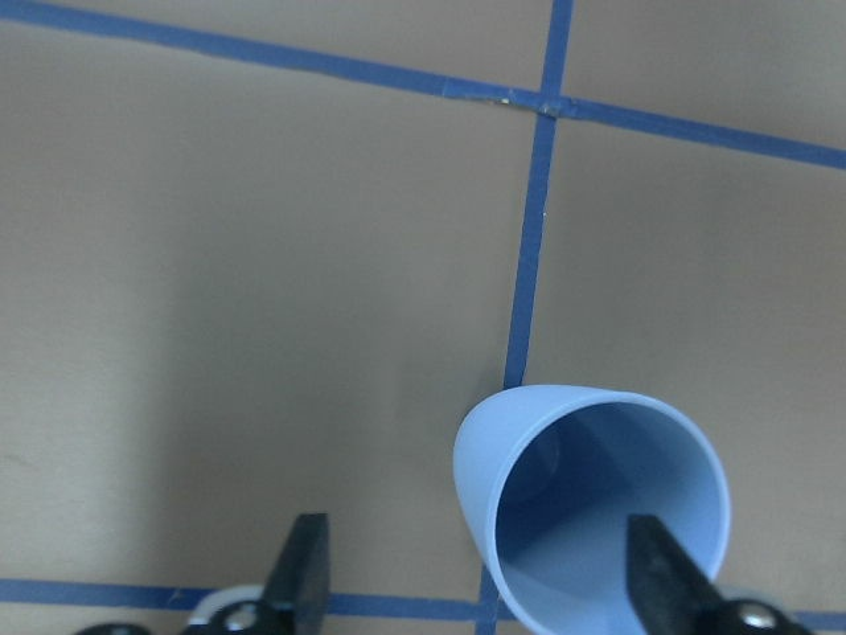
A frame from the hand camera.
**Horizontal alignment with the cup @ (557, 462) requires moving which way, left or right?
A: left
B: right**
B

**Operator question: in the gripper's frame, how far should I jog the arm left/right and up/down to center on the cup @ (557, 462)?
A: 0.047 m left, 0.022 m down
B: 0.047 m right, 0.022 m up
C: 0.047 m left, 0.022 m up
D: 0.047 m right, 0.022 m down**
D

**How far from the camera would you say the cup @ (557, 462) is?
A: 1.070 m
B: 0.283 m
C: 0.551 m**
B

